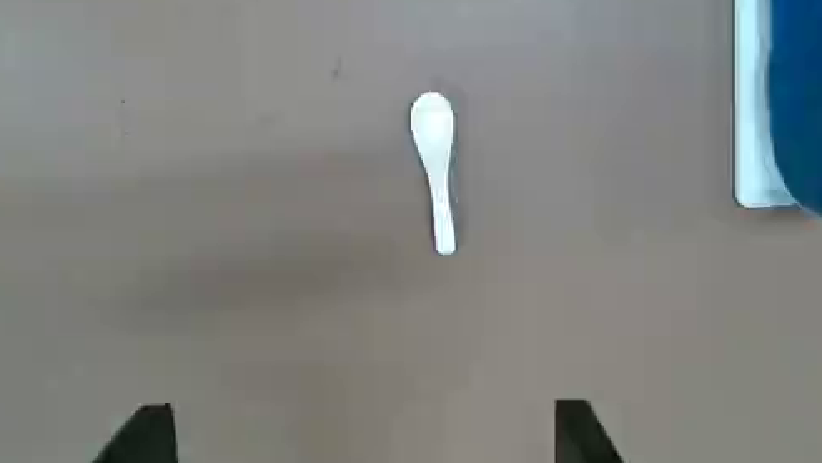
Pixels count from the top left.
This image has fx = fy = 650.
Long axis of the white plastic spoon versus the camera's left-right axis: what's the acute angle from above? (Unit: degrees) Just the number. 88
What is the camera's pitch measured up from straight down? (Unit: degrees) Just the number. 15
